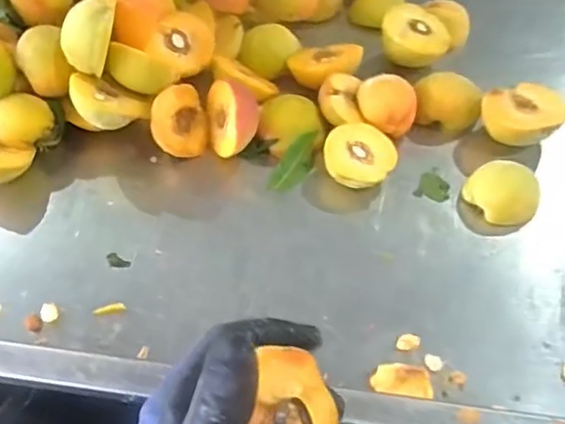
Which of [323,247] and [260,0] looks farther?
[260,0]

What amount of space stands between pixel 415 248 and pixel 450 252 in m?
0.025

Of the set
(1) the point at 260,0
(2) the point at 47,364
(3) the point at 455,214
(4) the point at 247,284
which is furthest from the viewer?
(1) the point at 260,0

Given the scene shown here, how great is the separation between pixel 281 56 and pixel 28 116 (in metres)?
0.236

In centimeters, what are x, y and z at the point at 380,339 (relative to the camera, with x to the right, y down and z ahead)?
(6.6, 8.7, 43.1)

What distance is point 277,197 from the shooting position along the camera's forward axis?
0.510 metres

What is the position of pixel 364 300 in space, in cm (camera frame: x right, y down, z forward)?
(5.8, 6.4, 45.3)

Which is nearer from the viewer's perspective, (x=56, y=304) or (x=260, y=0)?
(x=56, y=304)

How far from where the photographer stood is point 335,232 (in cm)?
48.9

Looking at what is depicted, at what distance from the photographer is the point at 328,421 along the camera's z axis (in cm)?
29.4

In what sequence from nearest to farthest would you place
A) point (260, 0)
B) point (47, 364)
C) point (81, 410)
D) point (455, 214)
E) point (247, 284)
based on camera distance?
point (47, 364) → point (81, 410) → point (247, 284) → point (455, 214) → point (260, 0)

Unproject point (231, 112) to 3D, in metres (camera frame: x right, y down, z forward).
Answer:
(-0.041, -0.080, 0.501)

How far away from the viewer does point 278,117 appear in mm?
530

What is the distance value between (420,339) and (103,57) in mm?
320

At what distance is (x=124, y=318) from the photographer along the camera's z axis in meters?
0.439

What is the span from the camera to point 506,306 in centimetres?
45.3

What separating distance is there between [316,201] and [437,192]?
3.78 inches

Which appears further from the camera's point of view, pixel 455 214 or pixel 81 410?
pixel 455 214

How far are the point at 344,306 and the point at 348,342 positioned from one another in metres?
0.030

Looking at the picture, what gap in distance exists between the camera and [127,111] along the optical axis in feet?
1.641

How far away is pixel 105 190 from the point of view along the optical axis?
1.674 ft

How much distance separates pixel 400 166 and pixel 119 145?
0.242 metres

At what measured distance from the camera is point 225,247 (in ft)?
1.558
